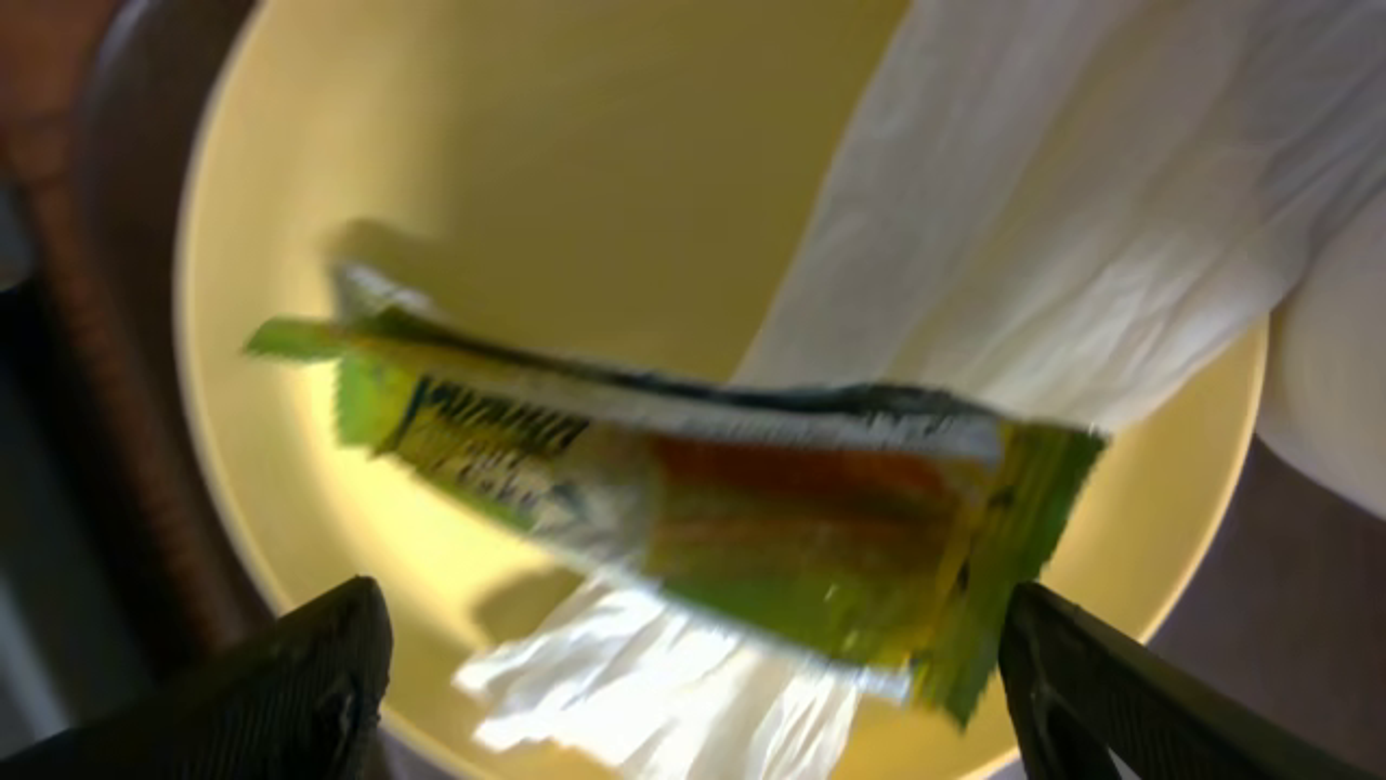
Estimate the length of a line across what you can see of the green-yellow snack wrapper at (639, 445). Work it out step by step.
True size ≈ 13.1 cm
Edges: (272, 320), (1026, 578)
Size in the image = √((1026 - 272)² + (578 - 320)²) = 797 px
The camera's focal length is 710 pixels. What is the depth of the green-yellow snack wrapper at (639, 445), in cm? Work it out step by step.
Depth = focal length × true size / size in the image = 710 × 13.1 / 797 = 11.7 cm
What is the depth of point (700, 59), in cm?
13.2
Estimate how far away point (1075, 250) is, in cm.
11.9
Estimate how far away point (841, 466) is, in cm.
10.8
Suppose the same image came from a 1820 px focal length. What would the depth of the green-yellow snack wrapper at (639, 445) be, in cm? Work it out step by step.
Depth = focal length × true size / size in the image = 1820 × 13.1 / 797 = 29.9 cm
